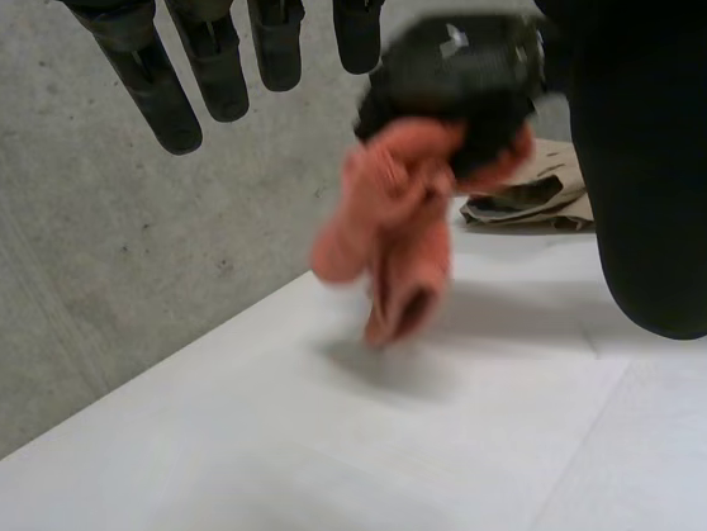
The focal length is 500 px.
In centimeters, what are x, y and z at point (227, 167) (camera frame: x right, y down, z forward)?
(-18.2, -14.2, 73.0)

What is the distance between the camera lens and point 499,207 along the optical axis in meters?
0.654

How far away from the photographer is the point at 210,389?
52.8 cm

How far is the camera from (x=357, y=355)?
478 millimetres

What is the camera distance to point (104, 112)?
2.040ft

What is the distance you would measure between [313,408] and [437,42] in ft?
0.973

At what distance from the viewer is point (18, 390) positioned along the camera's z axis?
571mm

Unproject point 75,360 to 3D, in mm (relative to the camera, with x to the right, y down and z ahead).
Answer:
(-333, 114, 607)

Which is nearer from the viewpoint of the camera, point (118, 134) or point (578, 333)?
point (578, 333)

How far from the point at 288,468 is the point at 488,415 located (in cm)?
14.8

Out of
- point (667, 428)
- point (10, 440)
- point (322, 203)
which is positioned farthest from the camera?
point (322, 203)

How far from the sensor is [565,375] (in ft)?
1.132

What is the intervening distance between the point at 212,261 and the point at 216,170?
0.131 meters

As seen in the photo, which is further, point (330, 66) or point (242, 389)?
point (330, 66)

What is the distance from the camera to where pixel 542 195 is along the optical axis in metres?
0.592

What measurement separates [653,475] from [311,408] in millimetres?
257

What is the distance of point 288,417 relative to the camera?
42.2 centimetres

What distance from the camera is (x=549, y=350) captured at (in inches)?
14.88

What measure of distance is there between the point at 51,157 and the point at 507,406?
565 mm

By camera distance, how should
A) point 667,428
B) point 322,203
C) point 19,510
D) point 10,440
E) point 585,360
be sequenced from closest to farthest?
point 667,428 < point 585,360 < point 19,510 < point 10,440 < point 322,203

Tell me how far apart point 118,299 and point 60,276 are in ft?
0.231

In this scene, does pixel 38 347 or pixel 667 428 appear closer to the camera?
pixel 667 428

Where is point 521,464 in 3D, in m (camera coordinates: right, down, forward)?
(0.098, 0.117, 0.287)
